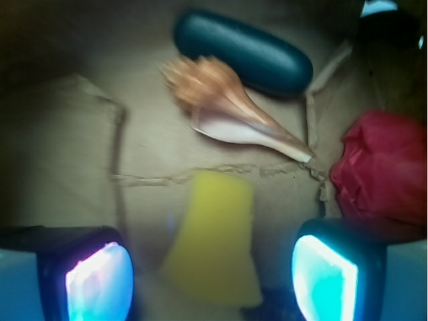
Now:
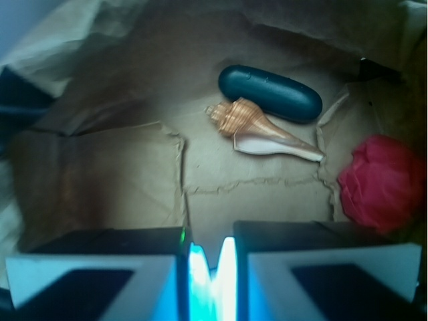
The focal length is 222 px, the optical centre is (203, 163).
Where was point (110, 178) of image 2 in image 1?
[17, 161]
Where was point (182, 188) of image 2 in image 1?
[114, 178]
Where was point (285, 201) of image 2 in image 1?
[260, 197]
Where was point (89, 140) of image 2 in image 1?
out of view
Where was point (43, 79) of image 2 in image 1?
out of view
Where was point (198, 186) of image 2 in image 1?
[141, 175]
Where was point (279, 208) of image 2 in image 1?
[252, 207]
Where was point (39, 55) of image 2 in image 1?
out of view
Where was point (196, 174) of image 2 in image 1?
[138, 157]
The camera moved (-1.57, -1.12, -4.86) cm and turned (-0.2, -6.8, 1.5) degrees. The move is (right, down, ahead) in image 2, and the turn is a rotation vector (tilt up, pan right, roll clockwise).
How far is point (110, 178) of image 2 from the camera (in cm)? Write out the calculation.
In image 1: (17, 161)
Lens distortion: too large to triangulate
Depth ~ 17.9 cm
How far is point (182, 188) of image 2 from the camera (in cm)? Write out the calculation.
In image 1: (114, 178)
Lens distortion: small
Without the rotation = (114, 178) rotated by (0.2, 6.8, -1.5) degrees = (144, 179)
Parallax in x = 144 - 182 = -38 px
Pixels from centre = 144 - 203 = -59 px
Depth = (focal length * move right - pixels from centre * move ahead) / parallax = (222 * (-1.57) - (-59) * (-4.86)) / (-38) = (-348.54 - 286.74) / (-38) = -635.28 / (-38) = 16.7 cm
